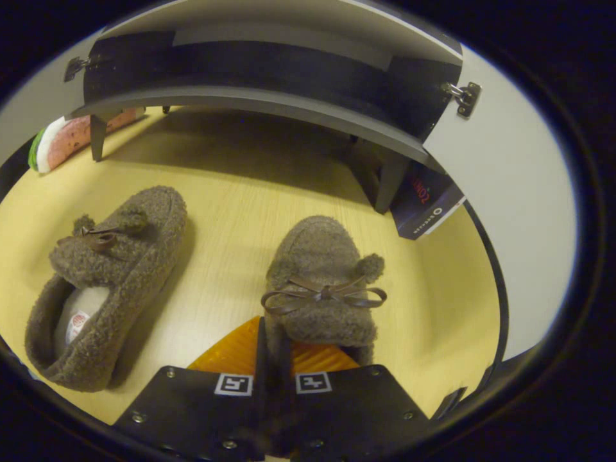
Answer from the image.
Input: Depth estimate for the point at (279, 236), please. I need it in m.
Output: 0.229 m
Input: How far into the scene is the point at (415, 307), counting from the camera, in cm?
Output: 22.7 cm
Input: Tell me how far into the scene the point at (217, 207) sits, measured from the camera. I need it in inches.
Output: 9.0 in
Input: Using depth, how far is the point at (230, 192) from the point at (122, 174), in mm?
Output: 192 mm
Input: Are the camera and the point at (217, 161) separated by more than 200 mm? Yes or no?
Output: Yes
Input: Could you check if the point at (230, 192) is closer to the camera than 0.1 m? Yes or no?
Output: No
